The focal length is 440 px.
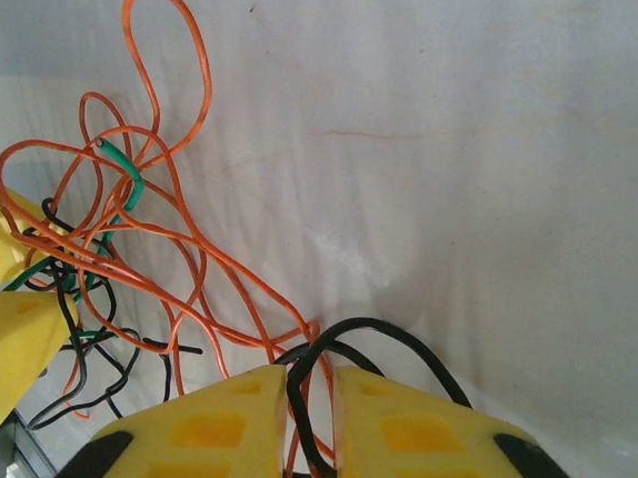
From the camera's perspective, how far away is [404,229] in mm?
100

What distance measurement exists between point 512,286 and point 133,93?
12.7 centimetres

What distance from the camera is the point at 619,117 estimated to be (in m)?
0.074

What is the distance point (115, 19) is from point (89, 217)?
0.072 metres

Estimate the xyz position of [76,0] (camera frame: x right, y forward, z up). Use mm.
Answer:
(-86, 148, 84)

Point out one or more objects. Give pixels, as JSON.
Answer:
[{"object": "black cable", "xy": [369, 324]}]

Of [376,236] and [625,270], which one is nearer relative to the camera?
[625,270]

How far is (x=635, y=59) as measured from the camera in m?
0.071

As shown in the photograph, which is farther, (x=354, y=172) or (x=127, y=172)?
(x=127, y=172)

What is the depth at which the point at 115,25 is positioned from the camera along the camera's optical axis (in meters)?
0.139

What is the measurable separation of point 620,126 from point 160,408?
0.295 ft

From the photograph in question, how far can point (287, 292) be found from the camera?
0.406 ft

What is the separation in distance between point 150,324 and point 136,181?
58 millimetres

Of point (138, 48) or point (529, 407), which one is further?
point (138, 48)

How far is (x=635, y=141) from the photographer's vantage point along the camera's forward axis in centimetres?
7.3

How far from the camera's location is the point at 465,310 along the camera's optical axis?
0.096 m

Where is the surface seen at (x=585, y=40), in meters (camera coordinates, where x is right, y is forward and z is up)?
(0.045, 0.074, 0.034)

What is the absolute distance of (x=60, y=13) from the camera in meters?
0.155
